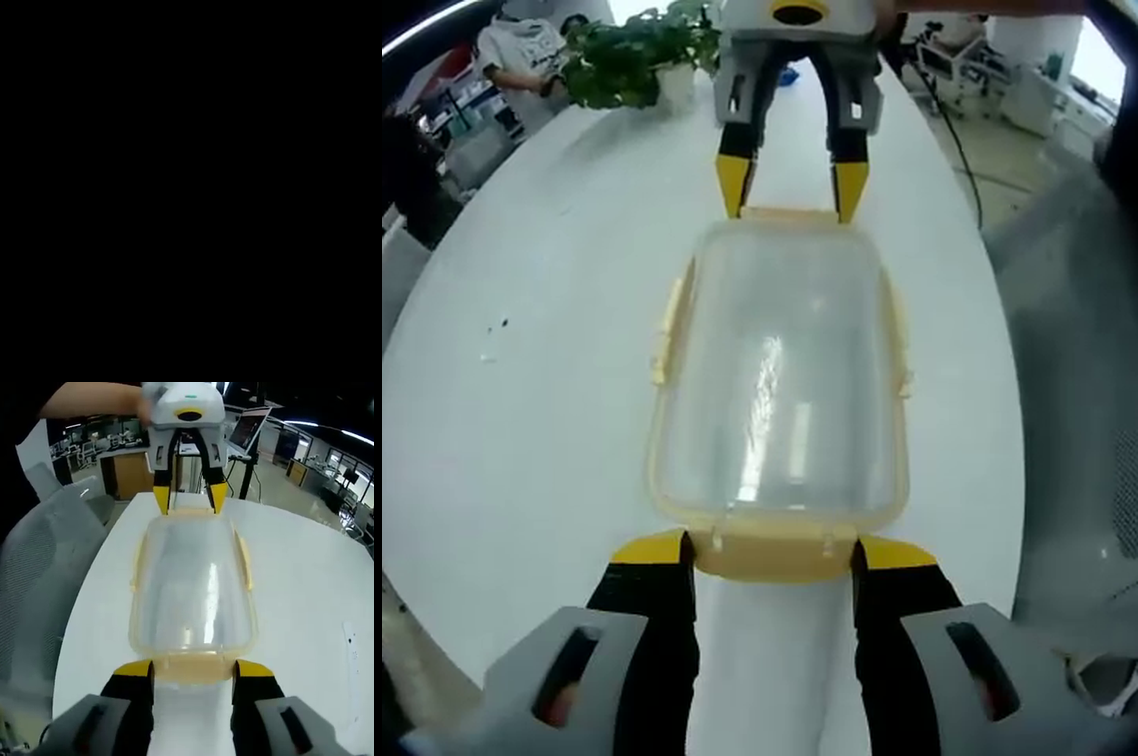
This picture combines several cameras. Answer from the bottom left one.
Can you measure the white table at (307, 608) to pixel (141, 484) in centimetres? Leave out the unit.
205.8

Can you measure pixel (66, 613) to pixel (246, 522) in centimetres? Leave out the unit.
50.1

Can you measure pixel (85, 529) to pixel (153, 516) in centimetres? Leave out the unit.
18.3

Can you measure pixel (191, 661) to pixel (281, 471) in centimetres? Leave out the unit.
635.6

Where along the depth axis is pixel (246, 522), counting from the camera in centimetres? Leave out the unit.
43.1

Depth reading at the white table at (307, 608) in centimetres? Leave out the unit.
26.4

